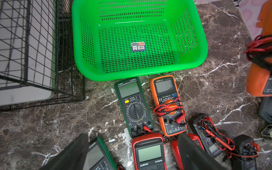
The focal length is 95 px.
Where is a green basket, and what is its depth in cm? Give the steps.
Location: (139, 73)
Edge pixels: (73, 40), (206, 40)
Size in pixels = 206 − 73 = 133 px
True size ≈ 37.3 cm
Distance from the camera = focal length × true size ÷ size in pixels = 95 × 37.3 ÷ 133 = 26.6 cm
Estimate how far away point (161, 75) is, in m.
0.35
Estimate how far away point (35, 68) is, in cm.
13.6
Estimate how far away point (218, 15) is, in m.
0.44
